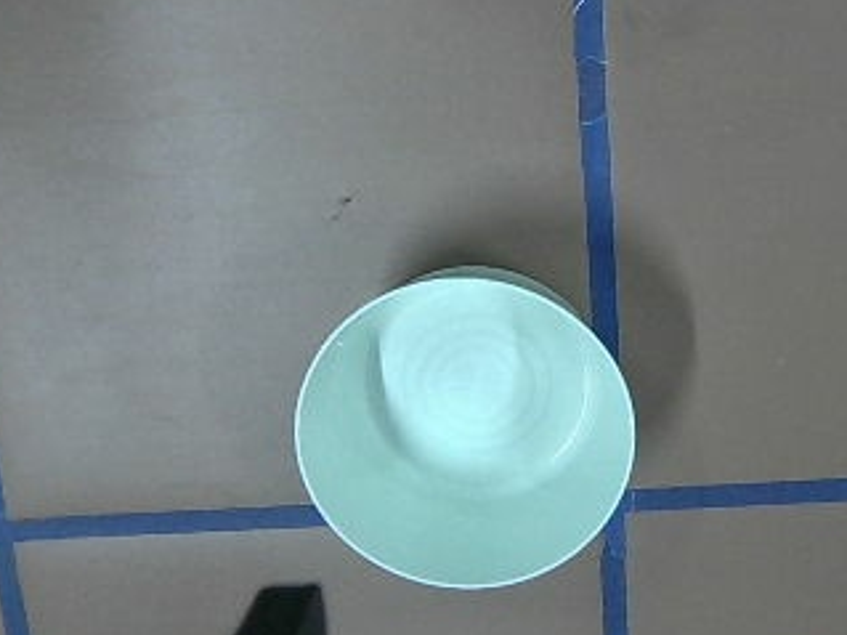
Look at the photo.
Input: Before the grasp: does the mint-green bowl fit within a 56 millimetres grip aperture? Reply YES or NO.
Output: NO
